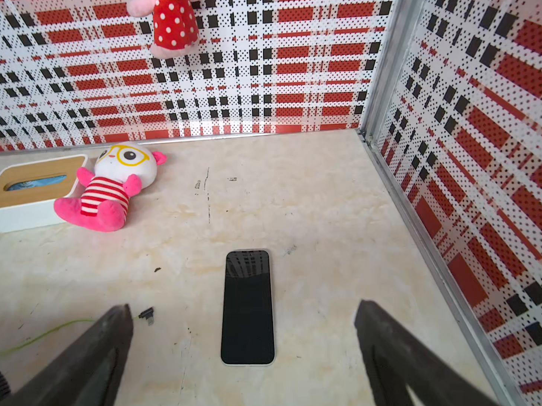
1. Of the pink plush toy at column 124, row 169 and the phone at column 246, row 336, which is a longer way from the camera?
the pink plush toy
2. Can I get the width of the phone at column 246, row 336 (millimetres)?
around 70 mm
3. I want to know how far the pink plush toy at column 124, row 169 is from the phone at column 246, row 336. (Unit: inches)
around 13.6 in
